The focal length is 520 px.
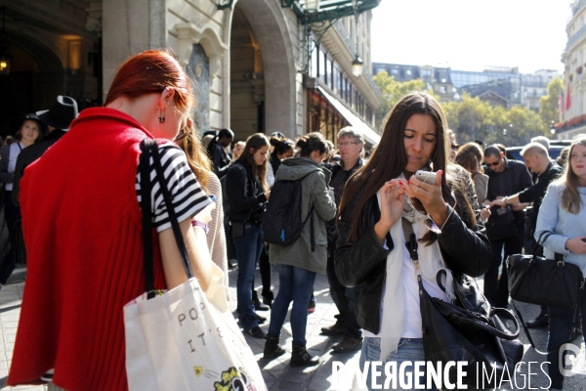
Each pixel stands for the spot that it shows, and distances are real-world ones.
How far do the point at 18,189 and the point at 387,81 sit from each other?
71492 millimetres

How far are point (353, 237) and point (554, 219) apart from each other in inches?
94.4

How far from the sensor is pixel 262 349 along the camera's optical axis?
494cm

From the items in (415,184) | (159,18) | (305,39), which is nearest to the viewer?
(415,184)

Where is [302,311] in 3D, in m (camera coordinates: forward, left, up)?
(4.53, -0.08, -1.00)

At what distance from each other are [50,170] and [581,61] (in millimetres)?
83685

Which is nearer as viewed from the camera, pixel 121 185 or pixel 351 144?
pixel 121 185

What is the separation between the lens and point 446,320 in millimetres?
2025

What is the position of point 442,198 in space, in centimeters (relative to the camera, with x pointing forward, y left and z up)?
(217, -62, -1)

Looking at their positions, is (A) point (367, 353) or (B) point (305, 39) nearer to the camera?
(A) point (367, 353)

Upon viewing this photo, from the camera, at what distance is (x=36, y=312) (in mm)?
1530

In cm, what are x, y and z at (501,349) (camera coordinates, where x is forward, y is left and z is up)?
(202, -81, -59)

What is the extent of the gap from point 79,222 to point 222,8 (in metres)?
10.5

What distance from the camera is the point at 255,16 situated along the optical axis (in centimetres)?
1490

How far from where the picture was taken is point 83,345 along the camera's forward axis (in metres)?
1.47

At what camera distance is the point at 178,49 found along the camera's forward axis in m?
9.35

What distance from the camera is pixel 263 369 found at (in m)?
4.44

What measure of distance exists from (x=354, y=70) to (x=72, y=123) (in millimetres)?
18208

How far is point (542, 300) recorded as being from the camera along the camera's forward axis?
148 inches

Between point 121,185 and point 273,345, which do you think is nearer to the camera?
point 121,185

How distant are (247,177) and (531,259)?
2.95 m

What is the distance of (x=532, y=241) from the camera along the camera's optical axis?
6.30 meters

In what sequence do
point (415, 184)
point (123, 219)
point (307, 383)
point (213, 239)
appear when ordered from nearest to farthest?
point (123, 219), point (415, 184), point (213, 239), point (307, 383)
